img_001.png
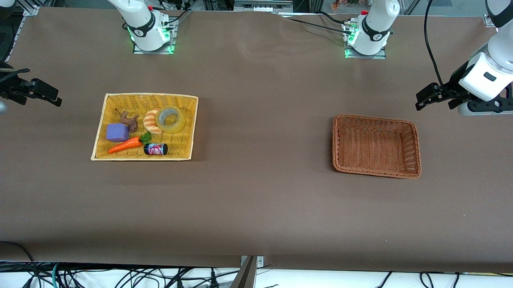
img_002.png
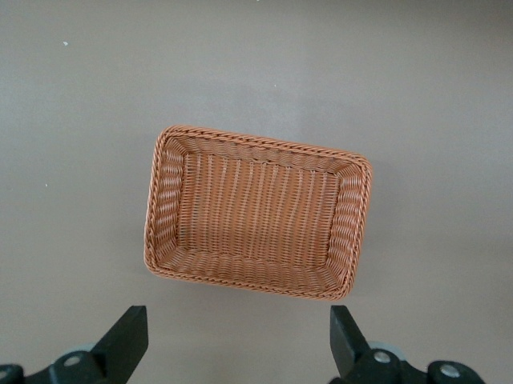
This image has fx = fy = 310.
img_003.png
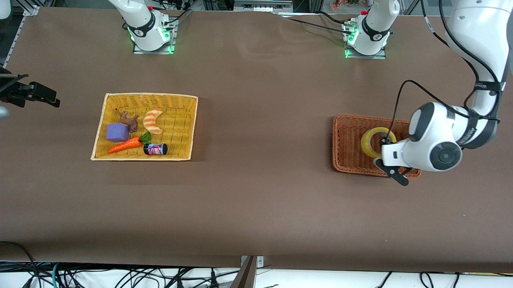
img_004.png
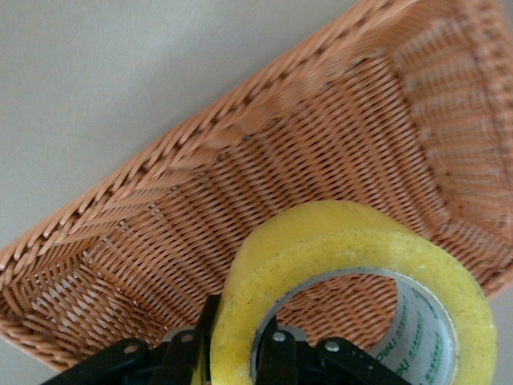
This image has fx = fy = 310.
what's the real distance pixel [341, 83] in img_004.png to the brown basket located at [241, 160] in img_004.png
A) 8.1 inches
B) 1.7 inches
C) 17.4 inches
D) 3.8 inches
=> D
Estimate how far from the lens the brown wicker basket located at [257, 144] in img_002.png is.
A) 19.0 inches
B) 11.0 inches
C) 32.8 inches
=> A
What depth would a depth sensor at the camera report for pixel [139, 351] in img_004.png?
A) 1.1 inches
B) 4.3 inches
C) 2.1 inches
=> B
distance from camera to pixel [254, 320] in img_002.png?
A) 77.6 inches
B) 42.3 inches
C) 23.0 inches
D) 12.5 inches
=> C
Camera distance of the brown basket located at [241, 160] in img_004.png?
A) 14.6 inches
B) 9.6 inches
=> B
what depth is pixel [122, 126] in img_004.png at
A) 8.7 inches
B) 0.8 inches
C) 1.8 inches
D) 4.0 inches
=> A
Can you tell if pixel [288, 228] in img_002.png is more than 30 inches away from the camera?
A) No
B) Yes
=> A
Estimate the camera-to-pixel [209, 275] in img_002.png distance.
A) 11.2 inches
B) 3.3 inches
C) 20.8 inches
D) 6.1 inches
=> C
